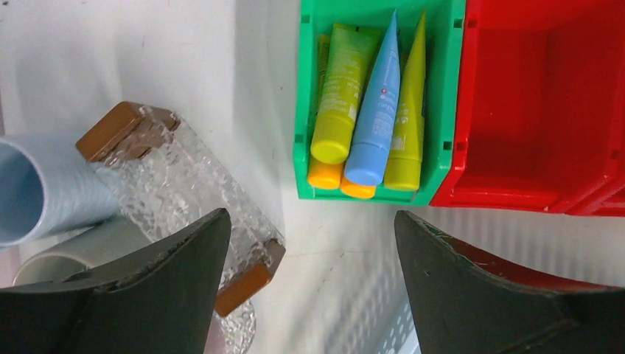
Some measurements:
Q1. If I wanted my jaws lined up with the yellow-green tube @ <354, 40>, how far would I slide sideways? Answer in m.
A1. 0.039 m right, more or less.

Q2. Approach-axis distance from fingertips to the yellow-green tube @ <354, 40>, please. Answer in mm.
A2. 198 mm in the pointing direction.

